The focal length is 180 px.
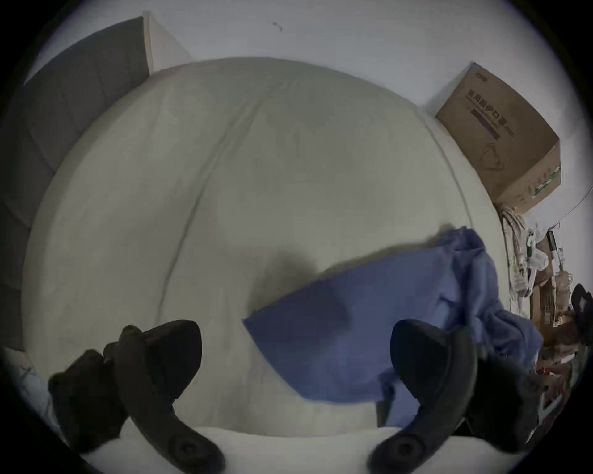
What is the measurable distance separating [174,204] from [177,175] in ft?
0.14

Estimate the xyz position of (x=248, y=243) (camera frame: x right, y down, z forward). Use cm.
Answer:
(-4.4, 0.6, 15.6)

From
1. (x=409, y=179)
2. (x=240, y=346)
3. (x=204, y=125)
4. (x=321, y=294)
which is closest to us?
(x=240, y=346)

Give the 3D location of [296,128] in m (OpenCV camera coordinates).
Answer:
(-0.001, -0.165, 0.233)

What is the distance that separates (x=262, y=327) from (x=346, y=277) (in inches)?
3.40

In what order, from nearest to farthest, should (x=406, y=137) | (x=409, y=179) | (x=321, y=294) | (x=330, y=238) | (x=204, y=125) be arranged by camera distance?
(x=321, y=294), (x=330, y=238), (x=204, y=125), (x=409, y=179), (x=406, y=137)

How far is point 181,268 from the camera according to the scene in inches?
5.28

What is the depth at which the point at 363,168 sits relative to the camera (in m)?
0.23

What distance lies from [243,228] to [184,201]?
74 millimetres

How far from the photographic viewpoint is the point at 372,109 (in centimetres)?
33.4

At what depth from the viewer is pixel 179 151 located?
0.18 metres

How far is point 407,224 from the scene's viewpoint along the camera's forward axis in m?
0.21

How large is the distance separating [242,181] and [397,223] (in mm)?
195

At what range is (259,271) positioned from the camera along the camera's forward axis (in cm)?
14.9

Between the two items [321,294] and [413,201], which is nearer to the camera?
[321,294]

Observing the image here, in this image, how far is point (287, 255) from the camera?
6.26 inches

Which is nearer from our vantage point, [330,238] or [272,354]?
[272,354]

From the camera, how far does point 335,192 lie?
19.8 centimetres

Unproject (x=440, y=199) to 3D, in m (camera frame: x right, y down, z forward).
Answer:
(0.270, -0.073, 0.253)

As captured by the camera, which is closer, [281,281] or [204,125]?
[281,281]

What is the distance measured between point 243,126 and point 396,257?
268 millimetres

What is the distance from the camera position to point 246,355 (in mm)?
119

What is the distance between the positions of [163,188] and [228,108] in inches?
7.31
